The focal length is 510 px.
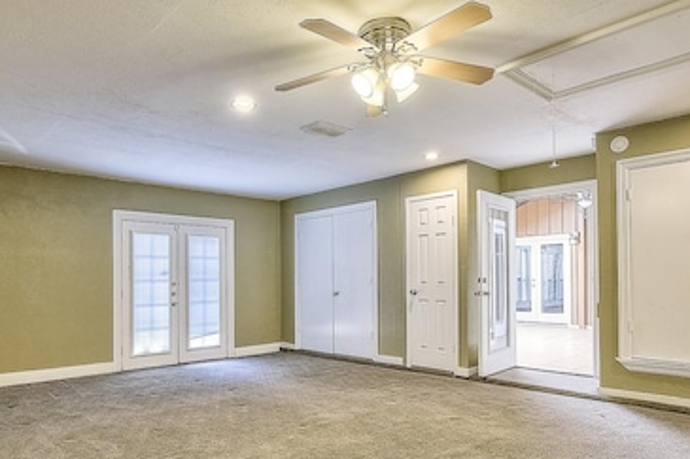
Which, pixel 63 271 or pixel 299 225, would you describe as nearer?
pixel 63 271

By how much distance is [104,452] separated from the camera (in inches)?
123

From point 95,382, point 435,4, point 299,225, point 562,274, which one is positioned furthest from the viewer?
point 562,274

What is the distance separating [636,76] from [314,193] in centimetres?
480

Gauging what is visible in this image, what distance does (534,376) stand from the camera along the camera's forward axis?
5776 millimetres

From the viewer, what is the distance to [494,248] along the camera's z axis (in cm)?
636

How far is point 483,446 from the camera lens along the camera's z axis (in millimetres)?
3301

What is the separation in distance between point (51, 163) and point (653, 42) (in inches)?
221

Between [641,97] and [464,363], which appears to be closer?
[641,97]

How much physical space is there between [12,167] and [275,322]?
165 inches

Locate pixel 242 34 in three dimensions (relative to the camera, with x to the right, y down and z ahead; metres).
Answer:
(-0.57, -1.06, 2.90)

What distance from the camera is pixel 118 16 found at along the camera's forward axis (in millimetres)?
2683

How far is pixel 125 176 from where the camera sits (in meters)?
6.31

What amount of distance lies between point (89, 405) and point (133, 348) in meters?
1.98

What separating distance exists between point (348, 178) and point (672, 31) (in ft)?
13.7

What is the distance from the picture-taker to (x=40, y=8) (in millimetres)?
2589

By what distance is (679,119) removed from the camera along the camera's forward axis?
4577mm

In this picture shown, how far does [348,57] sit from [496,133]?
2209mm

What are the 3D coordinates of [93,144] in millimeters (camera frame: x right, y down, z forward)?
(-2453, -803, 4914)

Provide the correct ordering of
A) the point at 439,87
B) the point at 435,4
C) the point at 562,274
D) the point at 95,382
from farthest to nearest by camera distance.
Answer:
the point at 562,274 → the point at 95,382 → the point at 439,87 → the point at 435,4

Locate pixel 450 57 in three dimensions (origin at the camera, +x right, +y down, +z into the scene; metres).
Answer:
(0.65, -1.05, 3.35)

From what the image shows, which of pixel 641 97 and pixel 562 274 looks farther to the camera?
pixel 562 274

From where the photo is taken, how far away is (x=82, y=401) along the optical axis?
4529 mm
